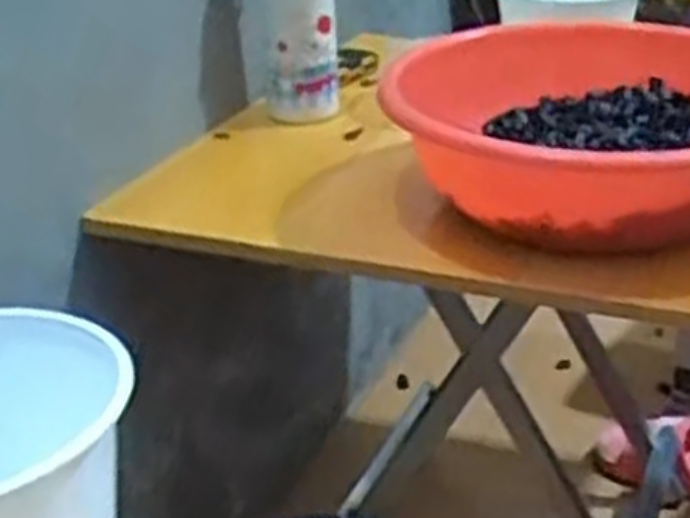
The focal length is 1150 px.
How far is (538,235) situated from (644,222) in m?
0.087

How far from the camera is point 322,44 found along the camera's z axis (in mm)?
1116

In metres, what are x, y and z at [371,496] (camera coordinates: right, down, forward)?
(0.031, 0.270, 1.316)

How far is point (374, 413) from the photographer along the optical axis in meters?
1.672

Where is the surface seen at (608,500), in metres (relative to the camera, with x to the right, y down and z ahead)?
(0.326, 0.299, 1.401)

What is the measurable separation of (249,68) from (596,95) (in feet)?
1.123

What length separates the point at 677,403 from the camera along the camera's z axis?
1572 mm

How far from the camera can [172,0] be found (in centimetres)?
117.0

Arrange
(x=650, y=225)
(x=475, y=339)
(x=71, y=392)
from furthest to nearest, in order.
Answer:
(x=475, y=339)
(x=650, y=225)
(x=71, y=392)

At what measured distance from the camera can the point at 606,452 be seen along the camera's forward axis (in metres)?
1.428

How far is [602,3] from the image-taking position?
113.8 cm

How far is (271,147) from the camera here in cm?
113.7

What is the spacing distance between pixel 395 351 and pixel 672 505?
0.463 m

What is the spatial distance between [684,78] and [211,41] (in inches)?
18.54

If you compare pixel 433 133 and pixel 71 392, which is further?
pixel 433 133

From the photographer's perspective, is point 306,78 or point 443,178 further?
point 306,78

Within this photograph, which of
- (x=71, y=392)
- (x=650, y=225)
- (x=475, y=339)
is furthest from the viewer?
(x=475, y=339)

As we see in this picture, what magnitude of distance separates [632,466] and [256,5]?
736 mm

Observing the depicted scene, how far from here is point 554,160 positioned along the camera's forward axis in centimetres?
78.1

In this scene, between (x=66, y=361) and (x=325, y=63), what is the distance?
2.059 ft

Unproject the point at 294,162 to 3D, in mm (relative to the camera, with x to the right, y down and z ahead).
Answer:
(-49, -94, 1123)

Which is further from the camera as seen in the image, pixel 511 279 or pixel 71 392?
pixel 511 279

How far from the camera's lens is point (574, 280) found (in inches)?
33.25
